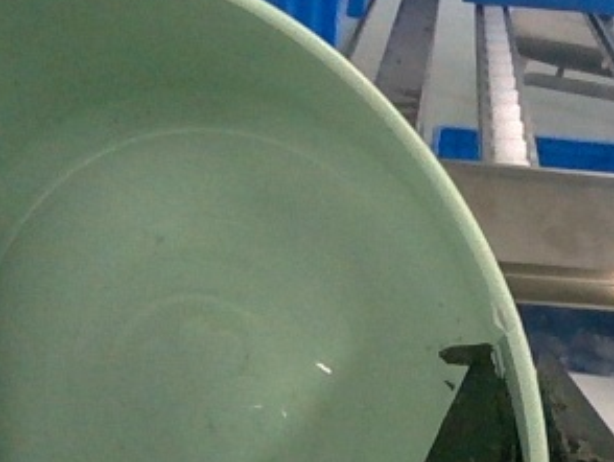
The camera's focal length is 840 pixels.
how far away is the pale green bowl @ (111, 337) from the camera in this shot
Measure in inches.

5.5 inches

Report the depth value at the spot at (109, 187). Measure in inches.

5.4 inches

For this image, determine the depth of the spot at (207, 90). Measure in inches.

4.6 inches

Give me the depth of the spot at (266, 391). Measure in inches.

5.3 inches

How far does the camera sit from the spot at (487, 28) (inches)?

34.9 inches

